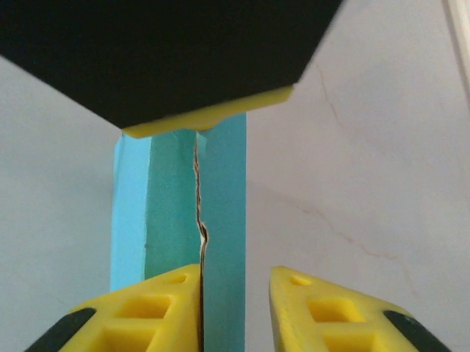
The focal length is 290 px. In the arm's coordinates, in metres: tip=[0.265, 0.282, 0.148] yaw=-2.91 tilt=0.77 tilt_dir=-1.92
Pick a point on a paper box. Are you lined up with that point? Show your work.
Paper box: at (176, 213)
Going straight down, the gripper lands at: (231, 276)
Offset right in the picture: about -0.018 m
Offset up in the picture: about 0.021 m
Picture right, in the arm's axes = (cos(yaw), sin(yaw)) = (cos(-2.91), sin(-2.91)) = (-0.973, -0.230)
Picture up, in the arm's axes = (-sin(yaw), cos(yaw)) = (0.230, -0.973)
Move = offset right * picture right + offset up * picture up = -0.018 * (-0.973, -0.230) + 0.021 * (0.230, -0.973) = (0.022, -0.016) m
Goal = tip + move = (0.265, 0.282) + (0.022, -0.016) = (0.287, 0.266) m
Length of the move = sqrt(0.022^2 + (-0.016)^2) = 0.027 m
Lined up (within 0.02 m)? 0.027 >= 0.02, so no
